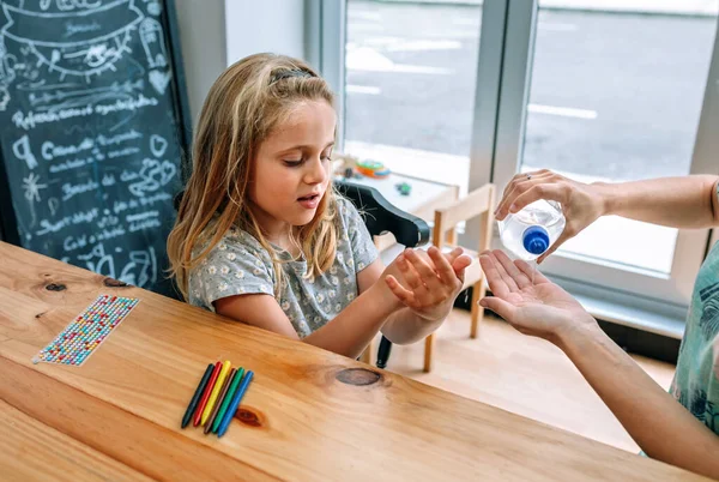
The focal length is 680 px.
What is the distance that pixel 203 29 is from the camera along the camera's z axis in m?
2.44

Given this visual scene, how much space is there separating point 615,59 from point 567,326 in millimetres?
1734

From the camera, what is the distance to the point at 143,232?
244cm

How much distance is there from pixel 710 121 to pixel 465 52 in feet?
2.86

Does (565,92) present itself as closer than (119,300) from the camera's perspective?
No

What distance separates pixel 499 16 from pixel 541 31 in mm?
156

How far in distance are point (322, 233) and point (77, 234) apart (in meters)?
1.27

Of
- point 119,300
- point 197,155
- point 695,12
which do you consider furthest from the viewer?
point 695,12

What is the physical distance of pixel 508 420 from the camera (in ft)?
2.44

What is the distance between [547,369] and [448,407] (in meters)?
1.73

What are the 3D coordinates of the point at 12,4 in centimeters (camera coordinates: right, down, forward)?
(-102, -70, 199)

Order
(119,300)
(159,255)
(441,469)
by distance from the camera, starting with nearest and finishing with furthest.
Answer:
(441,469), (119,300), (159,255)

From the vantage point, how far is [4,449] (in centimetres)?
69

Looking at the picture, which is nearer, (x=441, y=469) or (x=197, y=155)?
(x=441, y=469)

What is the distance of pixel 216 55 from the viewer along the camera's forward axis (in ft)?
7.96

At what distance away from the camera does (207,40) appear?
2438mm

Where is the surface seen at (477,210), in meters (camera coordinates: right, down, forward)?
(0.40, -0.10, 2.30)

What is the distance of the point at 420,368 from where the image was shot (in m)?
2.40

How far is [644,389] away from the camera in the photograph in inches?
30.5

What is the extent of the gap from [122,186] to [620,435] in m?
1.81

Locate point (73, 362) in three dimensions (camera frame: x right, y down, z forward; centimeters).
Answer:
(-36, 15, 85)

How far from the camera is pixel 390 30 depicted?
8.66 ft

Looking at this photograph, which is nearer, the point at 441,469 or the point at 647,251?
the point at 441,469
